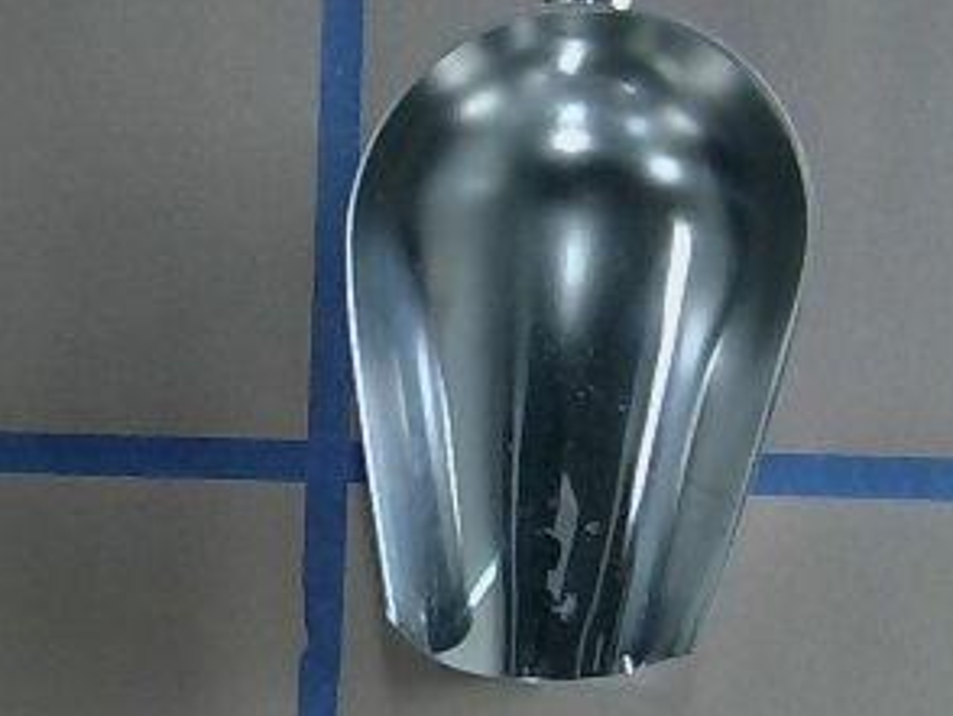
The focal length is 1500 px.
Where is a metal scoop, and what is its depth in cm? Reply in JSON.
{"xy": [575, 205], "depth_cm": 31.8}
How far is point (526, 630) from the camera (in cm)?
33.5
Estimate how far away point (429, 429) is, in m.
0.330
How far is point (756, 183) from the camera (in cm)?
31.2
